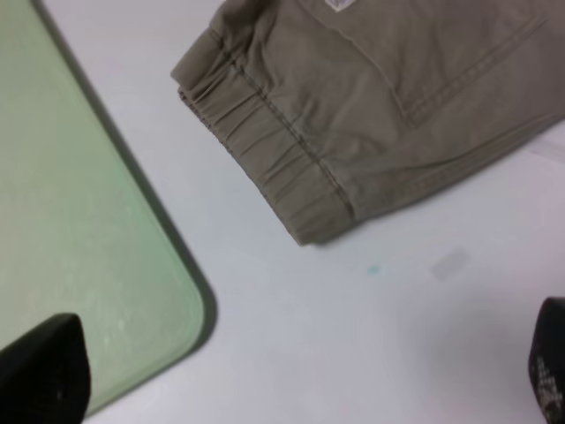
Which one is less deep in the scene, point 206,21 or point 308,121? Point 308,121
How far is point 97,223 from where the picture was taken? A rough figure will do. 40 cm
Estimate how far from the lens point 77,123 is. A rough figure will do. 41 cm
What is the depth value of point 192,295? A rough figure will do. 38 cm
